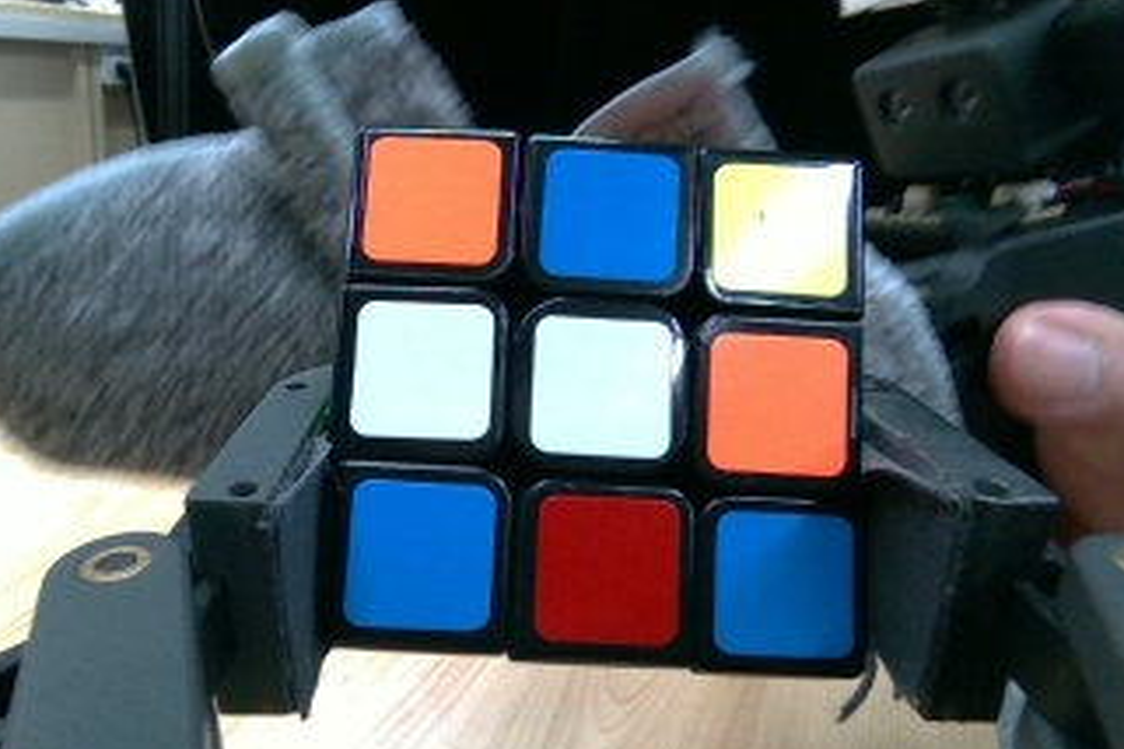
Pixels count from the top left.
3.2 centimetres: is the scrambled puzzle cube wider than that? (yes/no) Yes.
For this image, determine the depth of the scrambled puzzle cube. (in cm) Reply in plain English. That's 8.4 centimetres.
